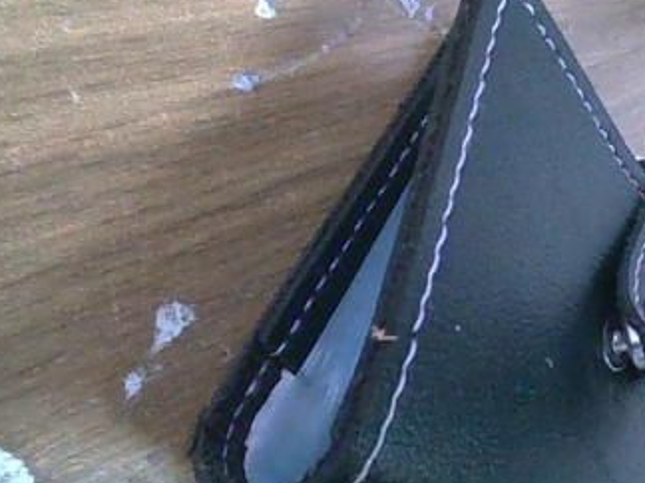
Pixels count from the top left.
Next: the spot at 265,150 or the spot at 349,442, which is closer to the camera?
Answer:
the spot at 349,442
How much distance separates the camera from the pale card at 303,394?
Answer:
8.5 centimeters
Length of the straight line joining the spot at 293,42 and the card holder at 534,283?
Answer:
4.0 centimeters
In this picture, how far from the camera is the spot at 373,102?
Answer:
10.2 centimeters
